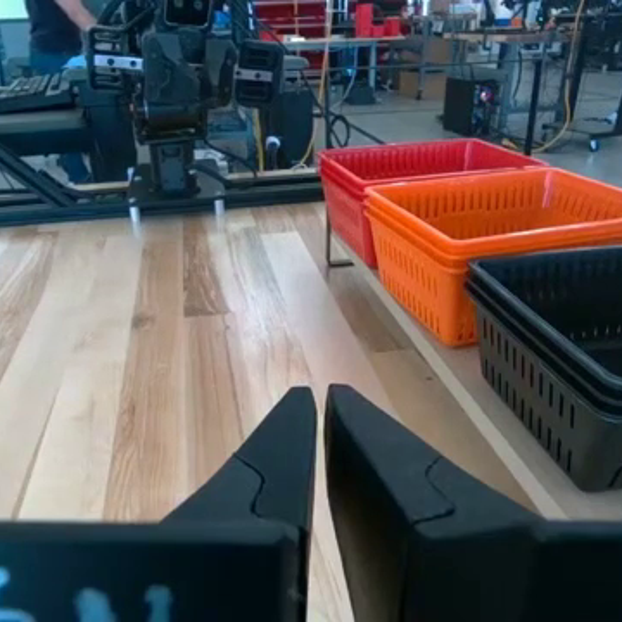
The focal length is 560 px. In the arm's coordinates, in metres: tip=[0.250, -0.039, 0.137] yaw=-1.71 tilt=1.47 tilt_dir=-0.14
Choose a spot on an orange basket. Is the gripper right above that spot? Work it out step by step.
Orange basket: pixel (548, 199)
Spot straight below the gripper: below the image
Gap right in the image: about 0.212 m
Gap up in the image: about 0.345 m
Image right, in the arm's axes = (cos(yaw), sin(yaw)) = (cos(-1.71), sin(-1.71)) = (-0.139, -0.990)
Image up, in the arm's axes = (-sin(yaw), cos(yaw)) = (0.990, -0.139)
Move = gap right * image right + gap up * image up = 0.212 * (-0.139, -0.990) + 0.345 * (0.990, -0.139) = (0.312, -0.258) m
Target = tip + move = (0.250, -0.039) + (0.312, -0.258) = (0.562, -0.297) m
Distance to move = sqrt(0.312^2 + (-0.258)^2) = 0.405 m
Lined up (within 0.02 m)? 0.405 >= 0.02, so no
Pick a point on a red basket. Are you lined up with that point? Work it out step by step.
Red basket: pixel (391, 165)
Spot straight below the gripper: below the image
Gap right in the image: about 0.102 m
Gap up in the image: about 0.421 m
Image right, in the arm's axes = (cos(yaw), sin(yaw)) = (cos(-1.71), sin(-1.71)) = (-0.139, -0.990)
Image up, in the arm's axes = (-sin(yaw), cos(yaw)) = (0.990, -0.139)
Move = gap right * image right + gap up * image up = 0.102 * (-0.139, -0.990) + 0.421 * (0.990, -0.139) = (0.403, -0.159) m
Target = tip + move = (0.250, -0.039) + (0.403, -0.159) = (0.653, -0.198) m
Distance to move = sqrt(0.403^2 + (-0.159)^2) = 0.433 m
Lined up (within 0.02 m)? 0.433 >= 0.02, so no
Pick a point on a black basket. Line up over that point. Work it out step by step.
Black basket: pixel (602, 294)
Spot straight below the gripper: below the image
Gap right in the image: about 0.178 m
Gap up in the image: about 0.196 m
Image right, in the arm's axes = (cos(yaw), sin(yaw)) = (cos(-1.71), sin(-1.71)) = (-0.139, -0.990)
Image up, in the arm's axes = (-sin(yaw), cos(yaw)) = (0.990, -0.139)
Move = gap right * image right + gap up * image up = 0.178 * (-0.139, -0.990) + 0.196 * (0.990, -0.139) = (0.169, -0.203) m
Target = tip + move = (0.250, -0.039) + (0.169, -0.203) = (0.419, -0.242) m
Distance to move = sqrt(0.169^2 + (-0.203)^2) = 0.264 m
Lined up before moving (within 0.02 m)? 0.264 >= 0.02, so no
